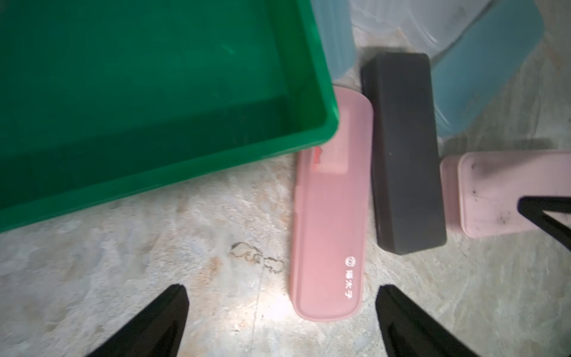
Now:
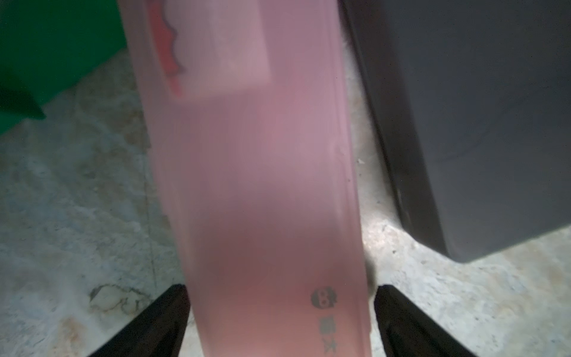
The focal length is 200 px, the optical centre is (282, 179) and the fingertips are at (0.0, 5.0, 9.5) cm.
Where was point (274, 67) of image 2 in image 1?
[347, 168]
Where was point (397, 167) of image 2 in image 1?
[380, 216]
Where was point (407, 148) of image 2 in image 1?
[386, 210]
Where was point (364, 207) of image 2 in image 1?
[365, 230]
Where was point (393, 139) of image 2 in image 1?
[380, 205]
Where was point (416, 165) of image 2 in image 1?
[389, 216]
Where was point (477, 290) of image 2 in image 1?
[402, 279]
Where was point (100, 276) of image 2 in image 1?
[241, 237]
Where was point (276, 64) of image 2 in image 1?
[348, 167]
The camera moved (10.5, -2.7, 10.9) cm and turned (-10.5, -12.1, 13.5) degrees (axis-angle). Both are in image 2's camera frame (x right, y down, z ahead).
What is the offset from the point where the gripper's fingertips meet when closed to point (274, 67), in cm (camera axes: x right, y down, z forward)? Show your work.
Match in image 1: (347, 168)
Lens distortion: small
Corrected for the turn = (347, 168) rotated by (10.5, 12.1, -13.5) degrees = (391, 105)
Shift in x = 391 - 274 = 117 px
Pixels from centre = 391 - 282 = 109 px
Depth = (focal length × move right - pixels from centre × move ahead) / shift = (200 × 10.5 - 109 × 10.9) / 117 = (2100 - 1188.1) / 117 = 911.9 / 117 = 7.8 cm
Right of the camera ≈ -0.3 cm
Down from the camera ≈ -4.1 cm
Offset = (right, down, depth) - fingertips = (-0.3, -4.1, 7.8) - (0.0, 5.0, 9.5) = (-0.3, -9.1, -1.7) cm
If I closed now, would that point be between the fingertips? no
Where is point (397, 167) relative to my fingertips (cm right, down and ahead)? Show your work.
Match in image 1: (380, 216)
Lens distortion: small
Corrected for the turn = (380, 216) rotated by (10.5, 12.1, -13.5) degrees = (441, 149)
Shift in x = 441 - 397 = 44 px
Pixels from centre = 441 - 282 = 159 px
Depth = (focal length × move right - pixels from centre × move ahead) / shift = (200 × 10.5 - 159 × 10.9) / 44 = (2100 - 1733.1) / 44 = 366.9 / 44 = 8.3 cm
Right of the camera = (x - centre x) × depth / focal length = (397 - 282) × 8.3 / 200 = 4.8 cm
Down from the camera = (y - centre y) × depth / focal length = (167 - 179) × 8.3 / 200 = -0.5 cm
Offset = (right, down, depth) - fingertips = (4.8, -0.5, 8.3) - (0.0, 5.0, 9.5) = (4.8, -5.5, -1.2) cm
If I closed now, would that point be between the fingertips? no
